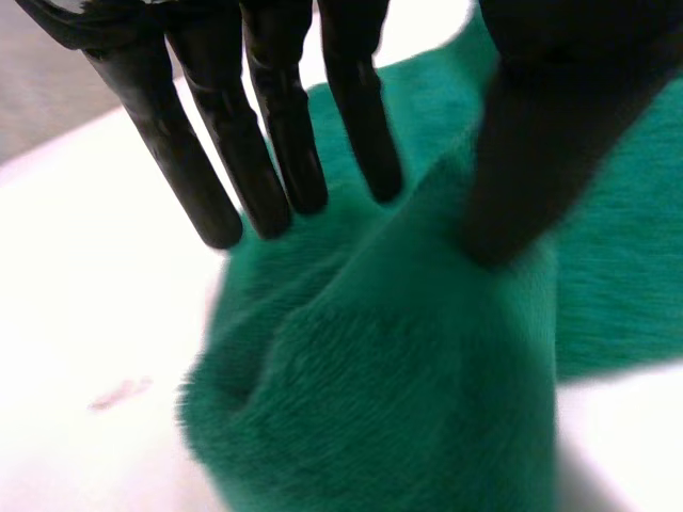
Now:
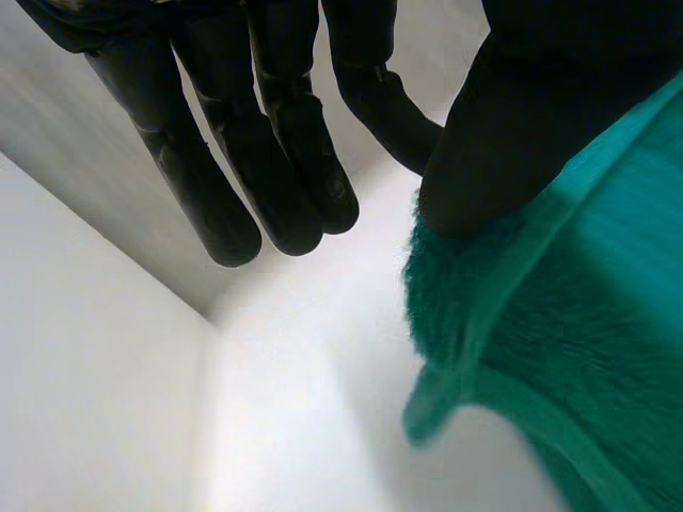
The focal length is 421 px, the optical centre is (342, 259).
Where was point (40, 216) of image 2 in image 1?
out of view
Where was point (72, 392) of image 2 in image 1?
out of view
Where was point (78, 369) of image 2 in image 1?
out of view
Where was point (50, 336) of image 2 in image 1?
out of view
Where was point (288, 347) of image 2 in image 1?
[18, 207]
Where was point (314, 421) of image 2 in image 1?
out of view
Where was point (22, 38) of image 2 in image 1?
out of view
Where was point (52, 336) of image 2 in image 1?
out of view
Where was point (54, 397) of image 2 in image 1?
out of view
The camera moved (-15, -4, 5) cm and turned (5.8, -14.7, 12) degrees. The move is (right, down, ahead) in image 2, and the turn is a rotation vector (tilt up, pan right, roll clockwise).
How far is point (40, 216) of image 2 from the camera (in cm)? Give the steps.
Match in image 1: out of view, so can't triangulate
Estimated depth ≈ 48.6 cm
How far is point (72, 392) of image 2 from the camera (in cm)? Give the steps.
Match in image 1: out of view, so can't triangulate
Estimated depth ≈ 35.0 cm
